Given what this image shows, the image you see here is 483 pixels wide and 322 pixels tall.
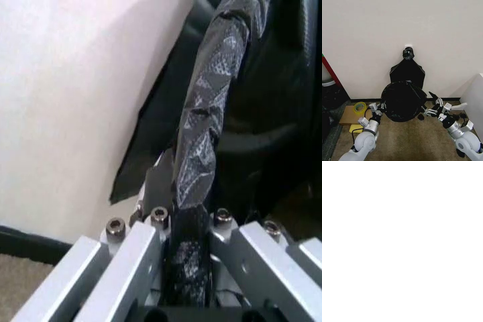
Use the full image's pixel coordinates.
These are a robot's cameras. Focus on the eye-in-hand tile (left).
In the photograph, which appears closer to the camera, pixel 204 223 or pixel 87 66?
pixel 204 223

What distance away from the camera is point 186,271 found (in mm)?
89

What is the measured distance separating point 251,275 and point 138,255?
0.131 ft

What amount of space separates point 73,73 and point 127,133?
0.10m

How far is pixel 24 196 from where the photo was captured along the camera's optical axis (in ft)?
1.17

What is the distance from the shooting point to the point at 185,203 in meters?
0.09

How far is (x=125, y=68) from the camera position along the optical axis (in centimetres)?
30.5

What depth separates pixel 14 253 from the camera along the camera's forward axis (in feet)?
1.31

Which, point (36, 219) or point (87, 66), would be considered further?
point (36, 219)

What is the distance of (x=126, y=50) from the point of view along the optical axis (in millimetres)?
294

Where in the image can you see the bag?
(204,141)

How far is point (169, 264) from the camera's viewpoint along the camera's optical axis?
9.1cm

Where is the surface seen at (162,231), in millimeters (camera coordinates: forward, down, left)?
(93, 23, 0)

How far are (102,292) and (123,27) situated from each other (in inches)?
10.73

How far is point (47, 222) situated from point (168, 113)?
10.80 inches

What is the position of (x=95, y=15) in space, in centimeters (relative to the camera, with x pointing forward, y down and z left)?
(26.8, -13.5, 8.2)

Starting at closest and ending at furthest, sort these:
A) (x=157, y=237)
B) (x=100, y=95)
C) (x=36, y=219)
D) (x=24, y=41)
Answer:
(x=157, y=237) → (x=24, y=41) → (x=100, y=95) → (x=36, y=219)

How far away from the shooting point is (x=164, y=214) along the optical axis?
0.312ft
